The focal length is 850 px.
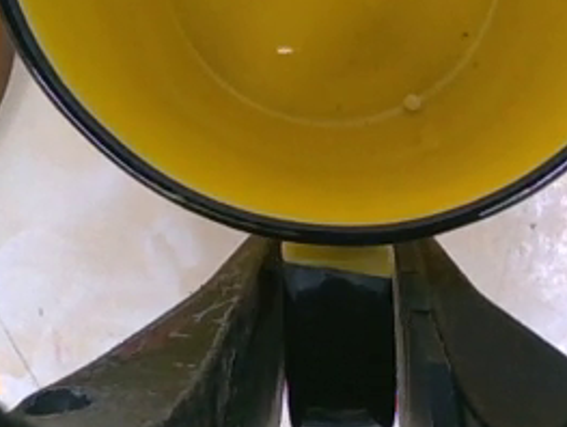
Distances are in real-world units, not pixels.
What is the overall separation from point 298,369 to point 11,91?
110 mm

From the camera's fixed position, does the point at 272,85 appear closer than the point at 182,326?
No

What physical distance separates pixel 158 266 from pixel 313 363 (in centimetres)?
8.9

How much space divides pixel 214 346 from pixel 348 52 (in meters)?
0.07

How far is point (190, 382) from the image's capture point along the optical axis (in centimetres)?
8.0

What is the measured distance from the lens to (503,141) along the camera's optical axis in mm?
109

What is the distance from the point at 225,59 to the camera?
0.14m

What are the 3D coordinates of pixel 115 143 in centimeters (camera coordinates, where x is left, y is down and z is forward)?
(1.9, -0.8, 10.1)

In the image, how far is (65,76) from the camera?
102 millimetres

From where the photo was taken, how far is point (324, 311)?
0.375ft

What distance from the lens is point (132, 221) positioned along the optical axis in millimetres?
198

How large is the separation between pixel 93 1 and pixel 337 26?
4.6 centimetres

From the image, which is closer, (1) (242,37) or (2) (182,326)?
(2) (182,326)

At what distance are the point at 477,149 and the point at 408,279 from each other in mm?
20

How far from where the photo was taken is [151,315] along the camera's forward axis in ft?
0.66

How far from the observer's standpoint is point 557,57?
0.11m

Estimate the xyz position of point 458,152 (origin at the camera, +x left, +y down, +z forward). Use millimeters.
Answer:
(-24, -8, 114)

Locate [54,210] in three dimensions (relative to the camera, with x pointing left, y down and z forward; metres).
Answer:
(0.051, -0.001, 0.198)

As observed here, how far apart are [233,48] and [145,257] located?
0.229 feet

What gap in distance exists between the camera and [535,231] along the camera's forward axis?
0.20 meters
